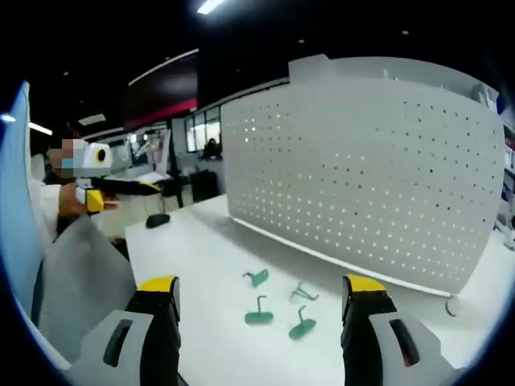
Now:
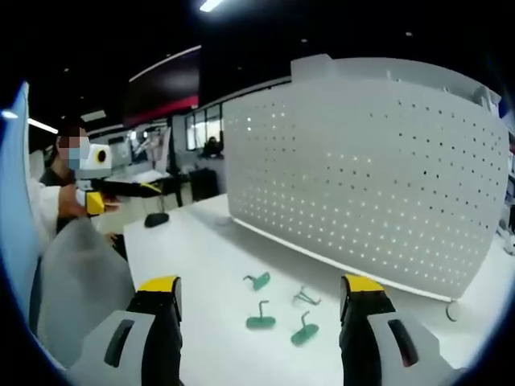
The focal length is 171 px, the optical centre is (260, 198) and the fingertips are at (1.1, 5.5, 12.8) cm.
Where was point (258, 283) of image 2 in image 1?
[257, 280]
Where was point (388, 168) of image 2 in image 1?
[381, 165]
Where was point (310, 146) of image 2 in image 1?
[307, 146]
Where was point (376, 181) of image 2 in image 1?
[369, 177]
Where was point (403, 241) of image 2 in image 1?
[399, 236]
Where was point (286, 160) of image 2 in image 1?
[283, 160]
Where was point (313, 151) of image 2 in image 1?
[310, 151]
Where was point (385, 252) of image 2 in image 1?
[381, 248]
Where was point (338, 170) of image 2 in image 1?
[332, 168]
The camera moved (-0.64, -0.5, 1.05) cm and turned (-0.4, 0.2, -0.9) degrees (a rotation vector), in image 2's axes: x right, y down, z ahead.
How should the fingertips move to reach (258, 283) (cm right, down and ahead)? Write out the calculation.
In image 1: (257, 280)
Lens distortion: small
Corrected for the turn = (257, 280) rotated by (0.4, -0.2, 0.9) degrees = (255, 278)
Parallax in y = 278 - 283 = -5 px, too small to triangulate
Depth by eye ≈ 28.5 cm
Right of the camera ≈ -0.3 cm
Down from the camera ≈ 15.6 cm
From the fingertips = (right, down, depth) - fingertips = (-0.3, 15.6, 28.5) - (1.1, 5.5, 12.8) = (-1.4, 10.1, 15.7) cm
If I closed now, would that point be between the fingertips? no
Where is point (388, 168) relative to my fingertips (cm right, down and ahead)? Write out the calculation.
In image 1: (381, 165)
Lens distortion: too large to triangulate
Depth by eye ≈ 21.6 cm
Right of the camera ≈ 20.6 cm
Down from the camera ≈ -4.9 cm
From the fingertips = (right, down, depth) - fingertips = (20.6, -4.9, 21.6) - (1.1, 5.5, 12.8) = (19.5, -10.4, 8.8) cm
If I closed now, would that point be between the fingertips? no
